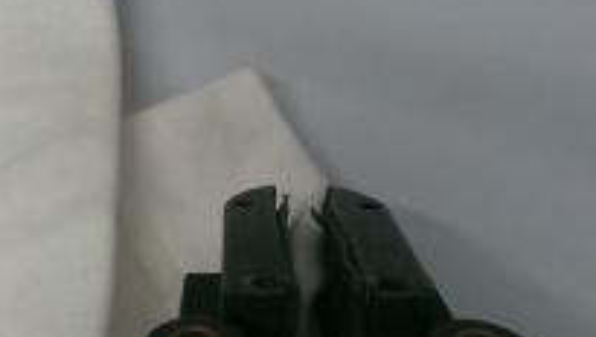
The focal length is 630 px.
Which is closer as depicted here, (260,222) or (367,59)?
(260,222)

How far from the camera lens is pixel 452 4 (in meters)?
0.141

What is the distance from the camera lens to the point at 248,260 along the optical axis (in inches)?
3.22

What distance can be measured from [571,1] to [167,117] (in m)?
0.089

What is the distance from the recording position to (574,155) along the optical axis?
12.6 centimetres

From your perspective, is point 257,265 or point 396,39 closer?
point 257,265

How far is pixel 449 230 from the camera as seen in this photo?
120 millimetres

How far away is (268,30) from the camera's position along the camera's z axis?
0.454 feet

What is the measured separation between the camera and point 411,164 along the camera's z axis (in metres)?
0.126

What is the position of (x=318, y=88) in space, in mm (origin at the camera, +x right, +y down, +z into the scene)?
(4, -16, 132)

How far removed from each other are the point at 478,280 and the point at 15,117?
4.22 inches

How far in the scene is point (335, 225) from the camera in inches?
3.69

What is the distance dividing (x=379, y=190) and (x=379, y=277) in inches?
1.90

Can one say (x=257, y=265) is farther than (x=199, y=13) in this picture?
No

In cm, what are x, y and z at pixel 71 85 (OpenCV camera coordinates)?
(-5.4, -2.0, 14.5)

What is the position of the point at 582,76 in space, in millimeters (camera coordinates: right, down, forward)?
(57, -18, 133)

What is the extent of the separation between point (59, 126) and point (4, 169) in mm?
16

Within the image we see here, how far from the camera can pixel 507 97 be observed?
0.131 metres

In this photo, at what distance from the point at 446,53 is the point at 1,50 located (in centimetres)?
10.4

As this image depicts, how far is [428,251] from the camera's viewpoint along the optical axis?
0.119 meters
